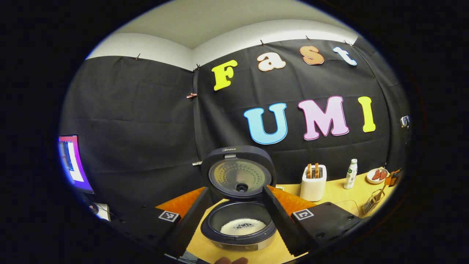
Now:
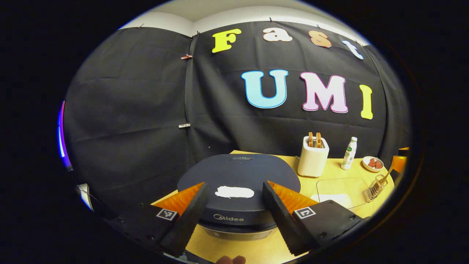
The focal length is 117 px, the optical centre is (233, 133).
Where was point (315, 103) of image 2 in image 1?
[315, 131]
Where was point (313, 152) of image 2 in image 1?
[312, 182]
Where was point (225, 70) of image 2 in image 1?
[228, 110]
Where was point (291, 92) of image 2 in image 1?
[291, 124]
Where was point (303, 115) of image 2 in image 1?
[305, 145]
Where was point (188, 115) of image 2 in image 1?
[200, 154]
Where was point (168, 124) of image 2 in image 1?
[183, 162]
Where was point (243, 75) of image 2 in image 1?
[245, 114]
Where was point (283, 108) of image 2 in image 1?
[285, 142]
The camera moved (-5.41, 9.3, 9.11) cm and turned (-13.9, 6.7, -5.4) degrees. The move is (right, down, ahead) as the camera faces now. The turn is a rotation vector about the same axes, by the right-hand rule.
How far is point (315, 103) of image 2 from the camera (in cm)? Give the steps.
Same point in image 1: (315, 131)
Lens distortion: too large to triangulate
Estimated depth ≈ 61.9 cm
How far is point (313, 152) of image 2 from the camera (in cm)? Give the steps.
Same point in image 1: (312, 182)
Lens distortion: too large to triangulate
Estimated depth ≈ 42.2 cm
